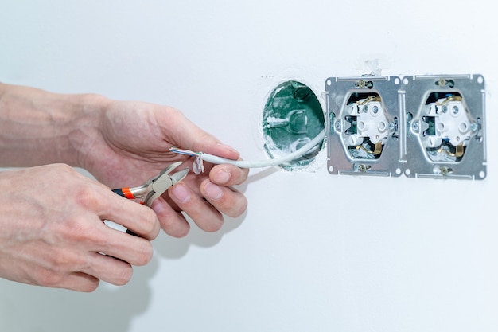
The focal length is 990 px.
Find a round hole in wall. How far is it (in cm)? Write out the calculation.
Position in the image: (292, 123)
Opposite edges: (291, 169), (293, 80)
Apparent size = √((293 − 291)² + (169 − 80)²) = 89 px
Real size ≈ 7.3 cm
Depth = focal length × real size ÷ apparent size = 990 × 7.3 ÷ 89 = 81.2 cm
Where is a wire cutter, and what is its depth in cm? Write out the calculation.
Position in the image: (154, 185)
Opposite edges: (125, 197), (188, 169)
Apparent size = √((188 − 125)² + (197 − 169)²) = 69 px
Real size ≈ 5.4 cm
Depth = focal length × real size ÷ apparent size = 990 × 5.4 ÷ 69 = 77.5 cm
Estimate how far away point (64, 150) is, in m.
0.904
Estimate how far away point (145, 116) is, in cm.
81.4
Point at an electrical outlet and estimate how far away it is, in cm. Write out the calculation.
Position in the image: (363, 126)
Opposite edges: (360, 76), (367, 173)
Apparent size = √((367 − 360)² + (173 − 76)²) = 97 px
Real size ≈ 7.3 cm
Depth = focal length × real size ÷ apparent size = 990 × 7.3 ÷ 97 = 74.5 cm
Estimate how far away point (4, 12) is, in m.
0.949
